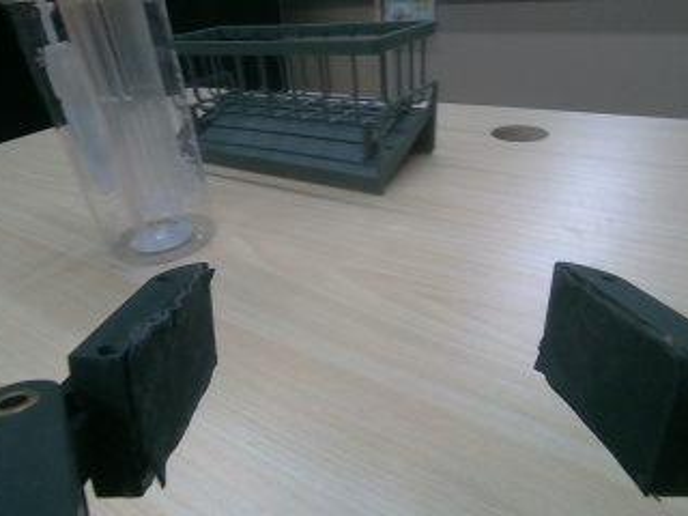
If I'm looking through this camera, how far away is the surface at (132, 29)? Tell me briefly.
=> Approximately 224 millimetres.
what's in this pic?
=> A gripper's two dark jaws are open over a light wood-grain tabletop, with a clear cylindrical container and a dark wire rack behind them.
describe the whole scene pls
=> The view looks across a pale wood-grain table, with two dark, worn-looking gripper jaws in the foreground and nothing between them. A clear cylindrical container stands on the left, and a dark wire rack with a tray sits towards the back. There's a round hole or cap in the tabletop at the upper right and a plain greyish wall behind.
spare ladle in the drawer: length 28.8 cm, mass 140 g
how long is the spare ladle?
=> 28.8 cm
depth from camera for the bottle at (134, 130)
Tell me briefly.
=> Depth: 243 millimetres.
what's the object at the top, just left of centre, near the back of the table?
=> dark wire rack with a tray
